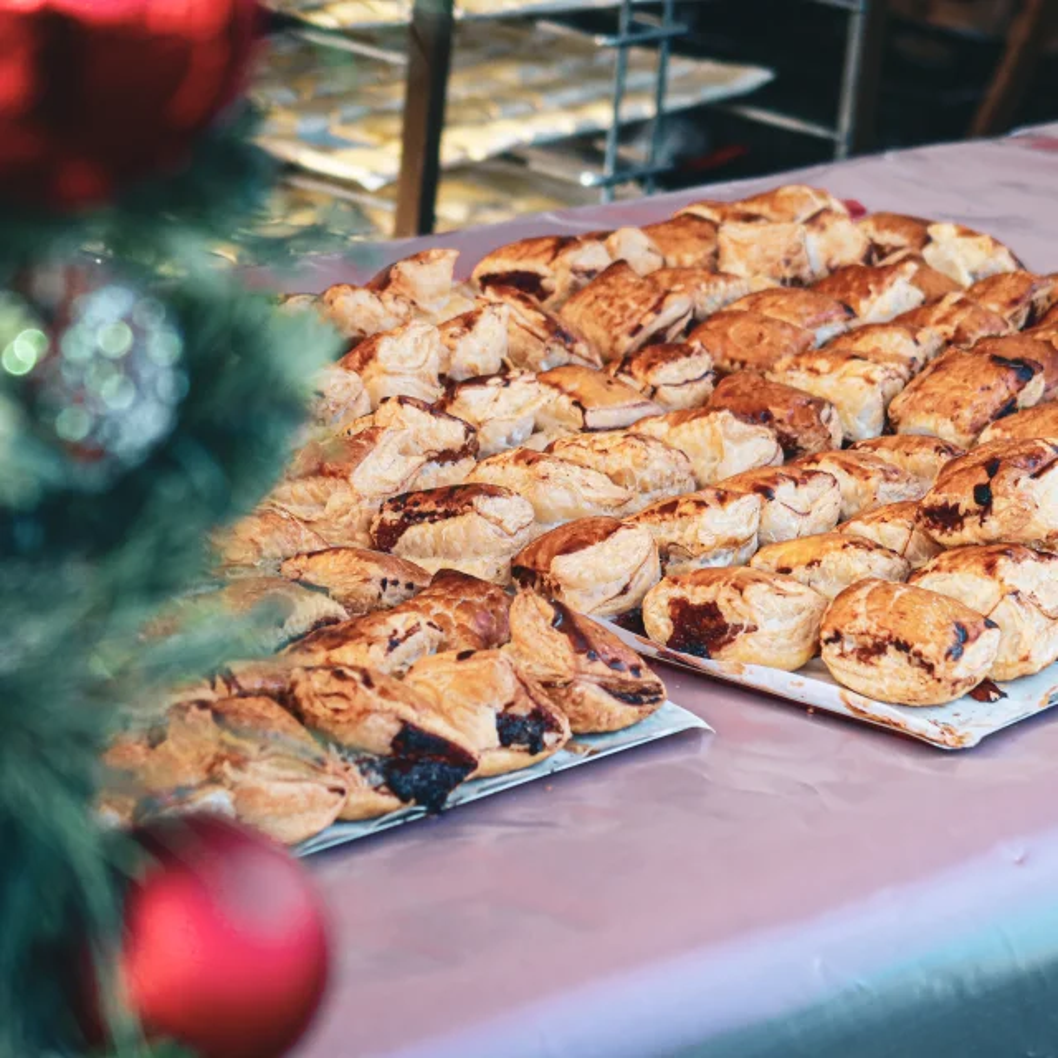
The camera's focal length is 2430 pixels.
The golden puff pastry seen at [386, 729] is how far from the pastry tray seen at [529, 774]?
About 0.11 m, straight-line.
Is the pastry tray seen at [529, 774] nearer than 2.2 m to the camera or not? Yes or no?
Yes
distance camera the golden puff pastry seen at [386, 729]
Roughly 1.31 m.
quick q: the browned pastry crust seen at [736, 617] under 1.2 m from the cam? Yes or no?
No
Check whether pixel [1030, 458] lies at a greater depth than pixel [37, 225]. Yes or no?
Yes
